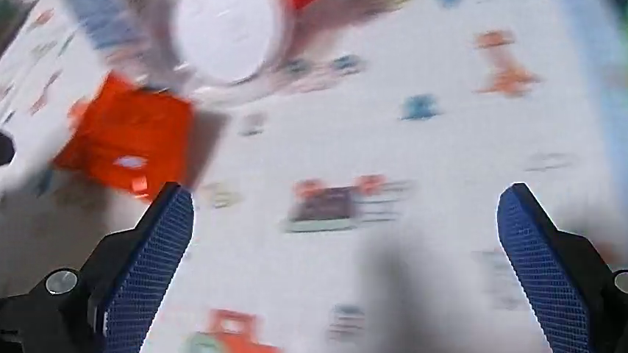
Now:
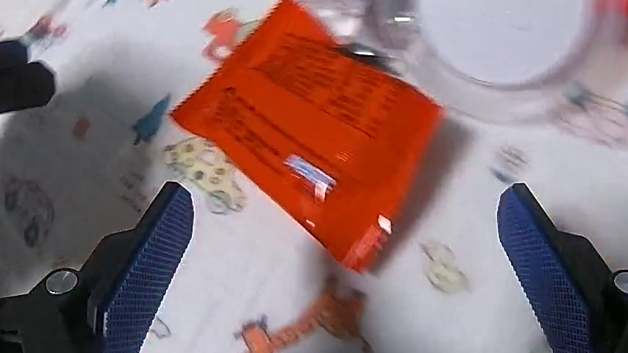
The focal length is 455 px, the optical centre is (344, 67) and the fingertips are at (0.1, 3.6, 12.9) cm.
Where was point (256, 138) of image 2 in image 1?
[103, 158]
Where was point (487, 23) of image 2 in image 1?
[221, 44]
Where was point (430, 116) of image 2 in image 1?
[189, 109]
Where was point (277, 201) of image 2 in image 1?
[117, 184]
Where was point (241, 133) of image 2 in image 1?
[95, 159]
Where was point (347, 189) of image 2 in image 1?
[152, 165]
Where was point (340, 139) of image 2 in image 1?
[146, 138]
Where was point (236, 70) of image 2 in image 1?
[86, 126]
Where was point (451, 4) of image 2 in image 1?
[198, 41]
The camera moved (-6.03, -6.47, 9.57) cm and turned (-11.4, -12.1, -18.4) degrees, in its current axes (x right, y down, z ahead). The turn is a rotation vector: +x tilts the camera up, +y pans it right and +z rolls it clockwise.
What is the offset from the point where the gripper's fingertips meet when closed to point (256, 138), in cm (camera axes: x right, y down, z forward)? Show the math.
Same point in image 1: (103, 158)
Lens distortion: large, but it has little effect on this depth
Without the rotation = (103, 158) rotated by (11.4, 12.1, 18.4) degrees = (214, 5)
Disparity in y = 5 − 138 = -133 px
Pixels from centre = 5 − 67 = -62 px
Depth = (focal length × move down − pixels from centre × move ahead) / disparity = (455 × (-6.47) − (-62) × 9.57) / (-133) = (-2943.85 − (-593.34)) / (-133) = -2350.51 / (-133) = 17.7 cm
Right of the camera = (x − centre x) × depth / focal length = (256 − 344) × 17.7 / 455 = -3.4 cm
Down from the camera = (y − centre y) × depth / focal length = (138 − 67) × 17.7 / 455 = 2.8 cm
From the fingertips = (right, down, depth) − fingertips = (-3.4, 2.8, 17.7) − (0.1, 3.6, 12.9) = (-3.5, -0.8, 4.8) cm
Between the fingers? no
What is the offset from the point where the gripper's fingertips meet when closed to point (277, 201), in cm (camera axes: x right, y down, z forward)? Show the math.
Same point in image 1: (117, 184)
Lens distortion: large, but it has little effect on this depth
Without the rotation = (117, 184) rotated by (11.4, 12.1, 18.4) degrees = (220, 32)
Disparity in y = 32 − 201 = -169 px
Pixels from centre = 32 − 67 = -35 px
Depth = (focal length × move down − pixels from centre × move ahead) / disparity = (455 × (-6.47) − (-35) × 9.57) / (-169) = (-2943.85 − (-334.95)) / (-169) = -2608.9 / (-169) = 15.4 cm
Right of the camera ≈ -2.4 cm
Down from the camera ≈ 4.7 cm
From the fingertips = (right, down, depth) − fingertips = (-2.4, 4.7, 15.4) − (0.1, 3.6, 12.9) = (-2.5, 1.1, 2.5) cm
Between the fingers? no
